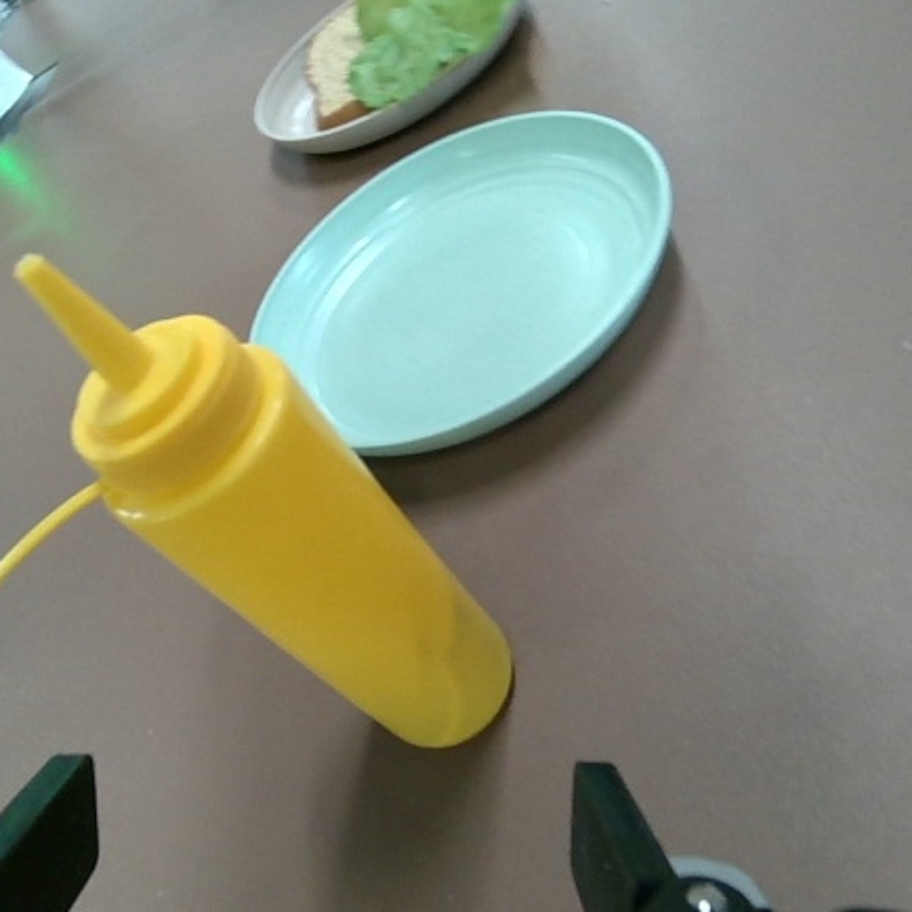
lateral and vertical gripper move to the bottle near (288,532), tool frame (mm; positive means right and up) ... [-11, 49]
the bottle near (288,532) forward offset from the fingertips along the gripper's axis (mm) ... 7
